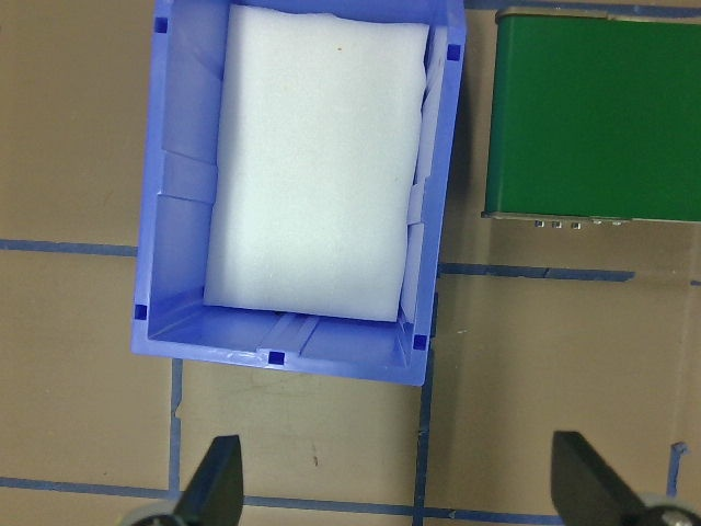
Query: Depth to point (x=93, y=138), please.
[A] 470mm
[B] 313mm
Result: A
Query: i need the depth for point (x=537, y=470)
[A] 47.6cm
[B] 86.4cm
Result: A
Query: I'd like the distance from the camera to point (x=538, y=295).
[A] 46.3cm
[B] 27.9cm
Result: A
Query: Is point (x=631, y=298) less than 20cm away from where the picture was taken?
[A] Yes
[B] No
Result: B
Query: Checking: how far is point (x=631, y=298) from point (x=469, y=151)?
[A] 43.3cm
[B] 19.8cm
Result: B
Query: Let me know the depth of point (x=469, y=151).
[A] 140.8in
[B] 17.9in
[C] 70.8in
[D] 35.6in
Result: B
